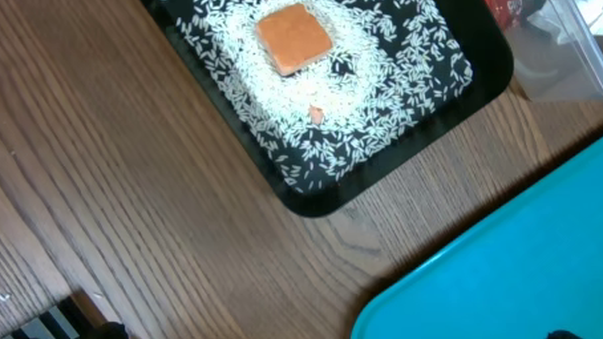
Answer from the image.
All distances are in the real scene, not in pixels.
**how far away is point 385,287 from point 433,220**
Around 6.5 cm.

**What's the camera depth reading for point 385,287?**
Around 33.0 cm.

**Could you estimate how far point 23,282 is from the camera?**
Around 30.6 cm.

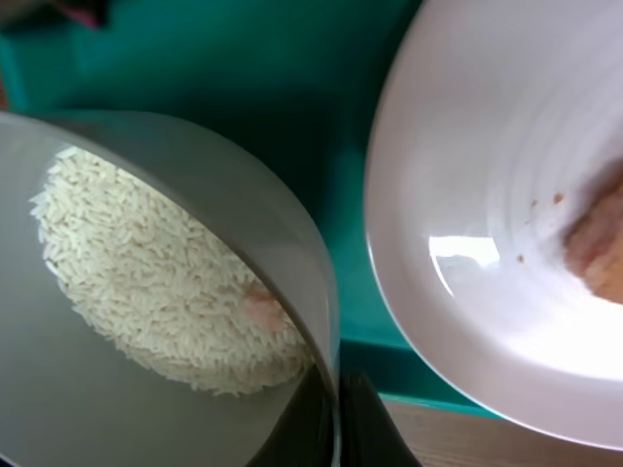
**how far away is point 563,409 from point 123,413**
Around 15.0 cm.

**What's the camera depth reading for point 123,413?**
Around 13.3 cm.

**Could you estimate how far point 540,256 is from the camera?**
Around 12.9 cm.

